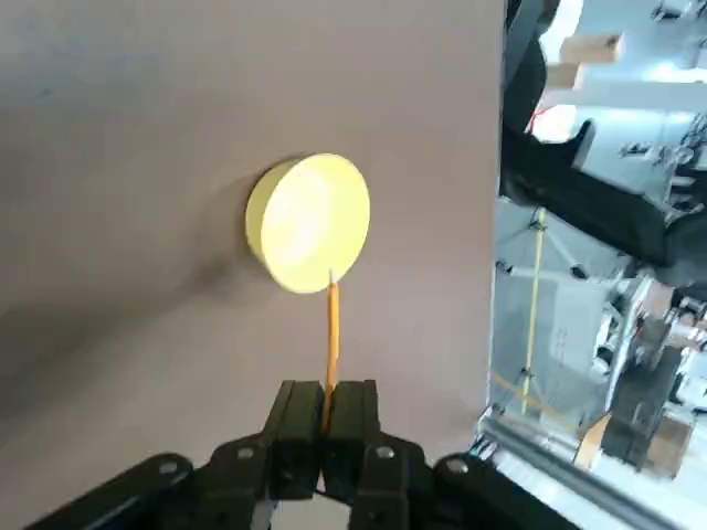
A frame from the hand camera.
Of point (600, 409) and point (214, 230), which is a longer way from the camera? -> point (600, 409)
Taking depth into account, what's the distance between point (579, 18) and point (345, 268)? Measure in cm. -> about 257 centimeters
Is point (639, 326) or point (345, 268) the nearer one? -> point (345, 268)
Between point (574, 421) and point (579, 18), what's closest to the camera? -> point (579, 18)
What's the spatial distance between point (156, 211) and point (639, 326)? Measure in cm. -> about 260 centimeters
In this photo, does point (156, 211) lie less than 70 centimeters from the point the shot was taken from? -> yes
